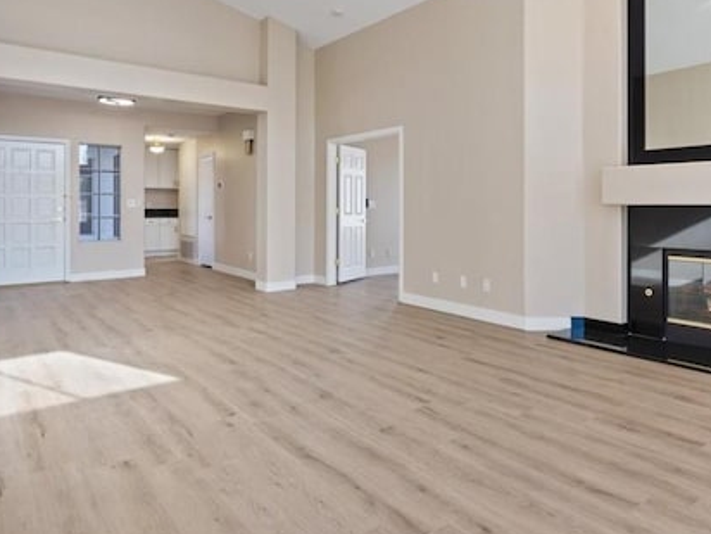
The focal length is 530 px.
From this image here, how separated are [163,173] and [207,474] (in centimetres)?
1044

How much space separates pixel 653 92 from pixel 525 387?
294 cm

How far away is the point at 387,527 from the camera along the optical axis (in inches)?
76.9

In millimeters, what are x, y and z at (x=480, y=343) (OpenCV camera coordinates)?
(1084, 645, 4568)

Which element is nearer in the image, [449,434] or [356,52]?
[449,434]

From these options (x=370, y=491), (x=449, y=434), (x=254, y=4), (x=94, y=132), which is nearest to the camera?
(x=370, y=491)

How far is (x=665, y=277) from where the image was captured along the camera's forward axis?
446cm

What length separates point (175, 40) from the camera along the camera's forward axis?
6.77m

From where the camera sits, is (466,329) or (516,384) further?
(466,329)

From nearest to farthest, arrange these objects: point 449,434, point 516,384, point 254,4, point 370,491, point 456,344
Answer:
point 370,491 < point 449,434 < point 516,384 < point 456,344 < point 254,4

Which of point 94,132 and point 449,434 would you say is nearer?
point 449,434

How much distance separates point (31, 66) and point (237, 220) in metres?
3.77

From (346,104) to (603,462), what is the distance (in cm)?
593

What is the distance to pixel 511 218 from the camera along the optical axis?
507 cm

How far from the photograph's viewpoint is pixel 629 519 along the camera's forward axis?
1.95 metres

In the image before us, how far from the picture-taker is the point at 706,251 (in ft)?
13.6

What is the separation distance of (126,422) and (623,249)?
4.15m

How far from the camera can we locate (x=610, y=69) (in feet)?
15.2

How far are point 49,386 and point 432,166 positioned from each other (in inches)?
162

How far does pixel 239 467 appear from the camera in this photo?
8.00ft

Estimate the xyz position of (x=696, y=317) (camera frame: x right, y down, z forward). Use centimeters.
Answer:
(285, 42, 431)

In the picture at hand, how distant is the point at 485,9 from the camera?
521 cm

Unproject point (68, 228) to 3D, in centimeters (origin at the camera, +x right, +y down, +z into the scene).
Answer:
(-423, -58, 822)
